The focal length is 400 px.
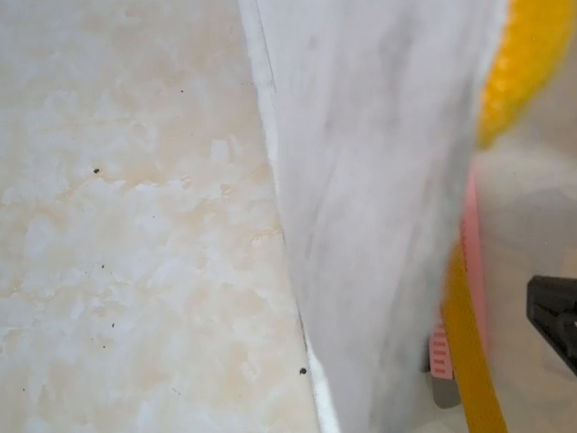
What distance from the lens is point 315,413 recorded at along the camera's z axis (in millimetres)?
271

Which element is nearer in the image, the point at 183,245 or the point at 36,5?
the point at 183,245

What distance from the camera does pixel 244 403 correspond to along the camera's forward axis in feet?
0.93

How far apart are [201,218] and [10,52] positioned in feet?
0.59

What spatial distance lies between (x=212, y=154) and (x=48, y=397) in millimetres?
195

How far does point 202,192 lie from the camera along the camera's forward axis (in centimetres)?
29.7

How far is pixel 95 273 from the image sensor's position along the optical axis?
1.035ft

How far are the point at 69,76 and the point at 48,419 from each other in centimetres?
22.5

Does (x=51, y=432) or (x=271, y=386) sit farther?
(x=51, y=432)

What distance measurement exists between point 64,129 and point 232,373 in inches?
7.85

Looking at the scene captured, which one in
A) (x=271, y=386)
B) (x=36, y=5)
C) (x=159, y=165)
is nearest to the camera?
(x=271, y=386)

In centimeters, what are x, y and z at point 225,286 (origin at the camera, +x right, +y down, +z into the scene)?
(-3.9, 4.5, 29.1)

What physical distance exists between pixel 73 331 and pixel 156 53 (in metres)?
0.19

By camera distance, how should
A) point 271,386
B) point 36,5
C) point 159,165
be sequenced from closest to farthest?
point 271,386 < point 159,165 < point 36,5

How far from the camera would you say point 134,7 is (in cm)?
31.6

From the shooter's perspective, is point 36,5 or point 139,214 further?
point 36,5

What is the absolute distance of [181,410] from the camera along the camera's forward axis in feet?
0.97

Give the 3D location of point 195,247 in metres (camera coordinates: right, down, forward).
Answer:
(-0.060, 0.020, 0.297)

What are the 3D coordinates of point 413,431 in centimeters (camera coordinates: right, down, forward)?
(7.3, 11.7, 22.3)

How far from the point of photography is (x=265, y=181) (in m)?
0.29

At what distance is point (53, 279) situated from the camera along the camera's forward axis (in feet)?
1.06

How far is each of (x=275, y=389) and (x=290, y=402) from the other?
0.01 meters

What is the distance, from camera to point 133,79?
314 millimetres
